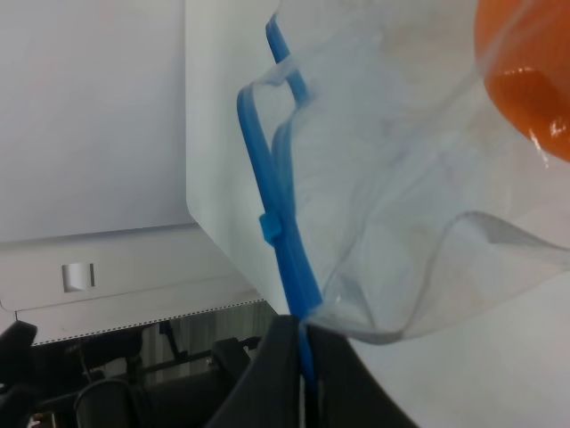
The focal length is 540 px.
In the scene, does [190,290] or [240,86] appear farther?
[190,290]

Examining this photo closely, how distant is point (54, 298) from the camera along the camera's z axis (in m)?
1.288

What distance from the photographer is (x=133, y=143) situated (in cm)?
84.2

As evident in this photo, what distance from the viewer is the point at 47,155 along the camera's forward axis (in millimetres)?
795

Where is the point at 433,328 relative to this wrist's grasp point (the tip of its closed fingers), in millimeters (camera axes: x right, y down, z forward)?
(84, 40, 211)

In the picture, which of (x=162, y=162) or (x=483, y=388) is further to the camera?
(x=162, y=162)

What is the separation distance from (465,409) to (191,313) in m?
1.205

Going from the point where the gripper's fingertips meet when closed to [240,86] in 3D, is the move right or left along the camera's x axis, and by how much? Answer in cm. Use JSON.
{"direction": "left", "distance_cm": 5.9}

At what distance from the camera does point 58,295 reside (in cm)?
129.0

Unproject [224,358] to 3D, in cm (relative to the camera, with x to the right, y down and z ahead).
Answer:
(-7.4, 16.1, 60.8)

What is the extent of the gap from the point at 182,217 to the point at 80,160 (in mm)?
194

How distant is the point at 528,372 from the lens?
0.921 ft

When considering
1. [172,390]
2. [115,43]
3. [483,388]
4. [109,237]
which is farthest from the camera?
[109,237]

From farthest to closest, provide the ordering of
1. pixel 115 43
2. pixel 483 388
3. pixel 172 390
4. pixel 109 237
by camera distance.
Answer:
pixel 109 237 > pixel 115 43 > pixel 172 390 > pixel 483 388

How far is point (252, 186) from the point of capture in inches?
24.13

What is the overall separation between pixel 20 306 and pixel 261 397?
134.0 cm

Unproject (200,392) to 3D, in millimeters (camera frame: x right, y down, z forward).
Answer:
(-95, 189, 576)

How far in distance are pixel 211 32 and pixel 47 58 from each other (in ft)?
0.777

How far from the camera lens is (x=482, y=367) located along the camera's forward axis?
310mm

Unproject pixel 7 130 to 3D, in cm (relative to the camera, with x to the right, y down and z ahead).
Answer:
(-39.4, -11.6, 75.8)

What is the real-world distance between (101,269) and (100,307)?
112 millimetres

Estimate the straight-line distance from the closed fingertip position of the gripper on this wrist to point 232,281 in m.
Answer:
1.365

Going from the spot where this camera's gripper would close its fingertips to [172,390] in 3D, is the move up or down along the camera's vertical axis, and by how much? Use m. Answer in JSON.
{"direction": "down", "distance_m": 0.157}

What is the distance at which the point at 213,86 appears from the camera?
2.298 feet

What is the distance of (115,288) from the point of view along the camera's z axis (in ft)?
4.381

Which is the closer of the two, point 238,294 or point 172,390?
point 172,390

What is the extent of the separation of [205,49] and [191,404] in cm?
44.0
